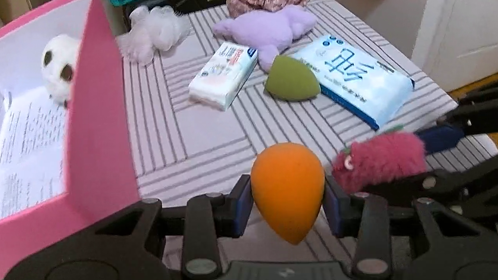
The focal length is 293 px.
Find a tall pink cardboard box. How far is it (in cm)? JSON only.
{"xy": [98, 123], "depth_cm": 16.3}
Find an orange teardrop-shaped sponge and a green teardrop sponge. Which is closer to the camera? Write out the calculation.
Orange teardrop-shaped sponge: pixel (287, 189), depth ≈ 12.6 cm
Green teardrop sponge: pixel (291, 79), depth ≈ 26.1 cm
Compare the depths: 12.6 < 26.1
Closer: orange teardrop-shaped sponge
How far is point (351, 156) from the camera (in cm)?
16.1
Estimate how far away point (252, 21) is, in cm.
31.6
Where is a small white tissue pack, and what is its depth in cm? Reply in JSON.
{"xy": [222, 76], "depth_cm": 27.2}
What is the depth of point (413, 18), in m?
0.838
